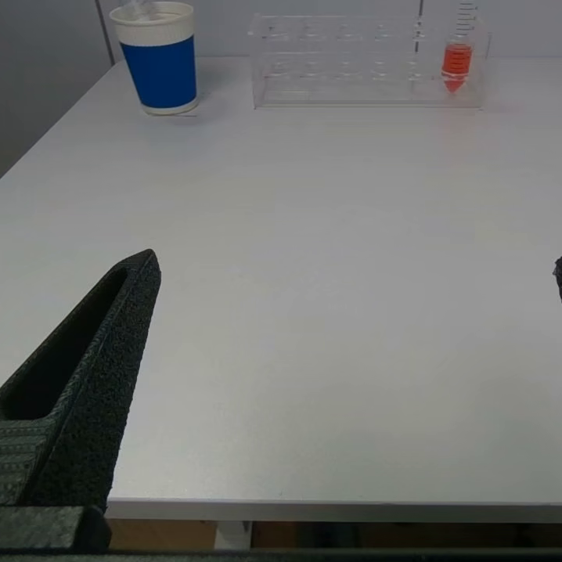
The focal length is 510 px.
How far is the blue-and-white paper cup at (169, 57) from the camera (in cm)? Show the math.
True size ≈ 6.6 cm
Endpoints: (126, 59), (194, 56)
Size in the image = √((194 - 126)² + (59 - 56)²) = 68 px
Depth = focal length · true size / size in the image = 510 · 6.6 / 68 = 49.5 cm
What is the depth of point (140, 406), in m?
0.25
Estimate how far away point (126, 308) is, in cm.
10.1
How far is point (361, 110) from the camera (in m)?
0.53
